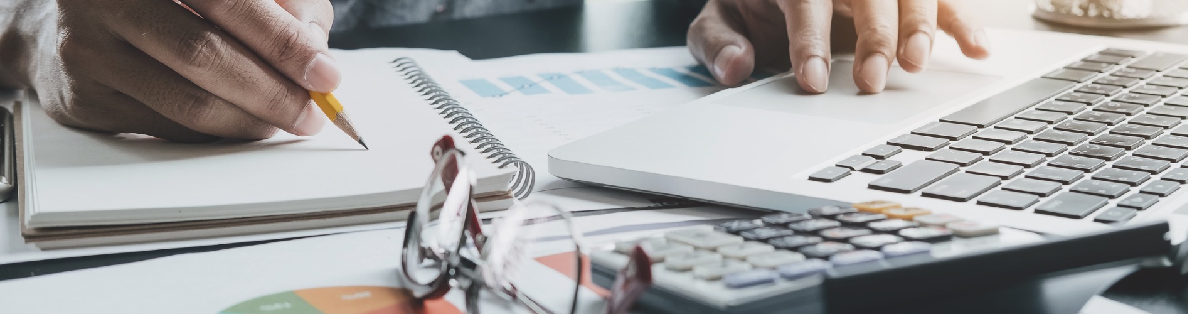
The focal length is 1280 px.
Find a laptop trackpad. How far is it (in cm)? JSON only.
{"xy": [861, 104], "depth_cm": 49.8}
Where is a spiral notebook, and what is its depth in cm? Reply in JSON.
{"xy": [258, 169], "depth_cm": 42.2}
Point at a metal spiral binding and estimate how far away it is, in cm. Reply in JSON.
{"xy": [467, 125], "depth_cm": 47.5}
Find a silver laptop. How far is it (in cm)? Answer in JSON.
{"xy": [930, 140], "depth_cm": 42.9}
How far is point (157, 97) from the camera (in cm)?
45.5
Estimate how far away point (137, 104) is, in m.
0.465
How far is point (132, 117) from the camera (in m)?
0.466
